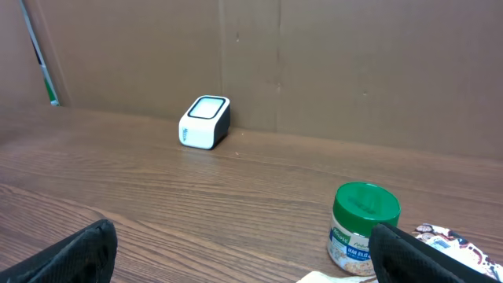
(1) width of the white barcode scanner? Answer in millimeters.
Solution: 118 millimeters
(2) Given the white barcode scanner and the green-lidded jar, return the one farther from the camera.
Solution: the white barcode scanner
